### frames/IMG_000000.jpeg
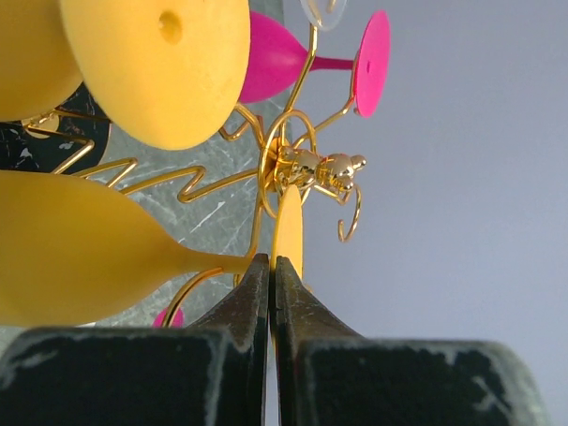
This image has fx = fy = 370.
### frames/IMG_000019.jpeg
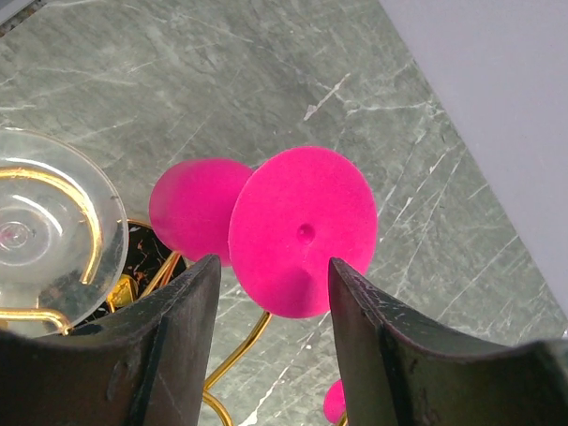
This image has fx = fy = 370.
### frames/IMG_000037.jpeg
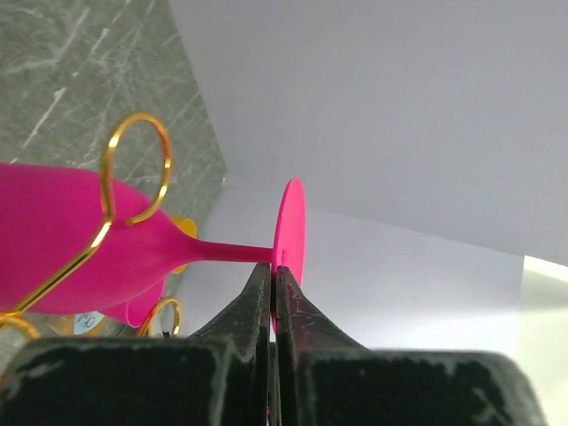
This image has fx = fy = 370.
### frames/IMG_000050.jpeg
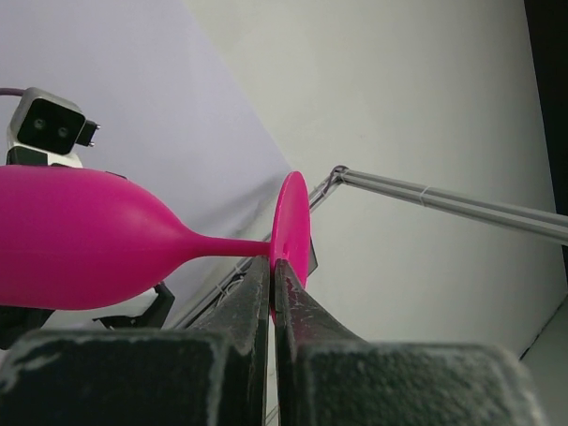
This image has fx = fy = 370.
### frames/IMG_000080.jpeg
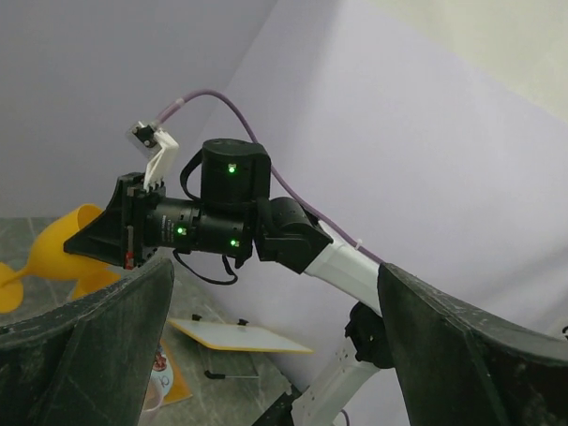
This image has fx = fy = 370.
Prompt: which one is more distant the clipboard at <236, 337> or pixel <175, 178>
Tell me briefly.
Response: That's pixel <175, 178>.

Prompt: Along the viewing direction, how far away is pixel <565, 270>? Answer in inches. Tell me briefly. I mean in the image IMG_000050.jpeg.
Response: About 90.7 inches from the camera.

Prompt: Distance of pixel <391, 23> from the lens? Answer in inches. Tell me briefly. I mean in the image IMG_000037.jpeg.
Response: Around 21.6 inches.

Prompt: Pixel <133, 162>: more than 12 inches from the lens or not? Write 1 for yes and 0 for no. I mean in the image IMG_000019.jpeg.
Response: 1

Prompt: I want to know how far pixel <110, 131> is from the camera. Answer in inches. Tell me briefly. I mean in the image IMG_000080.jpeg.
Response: Its depth is about 34.6 inches.

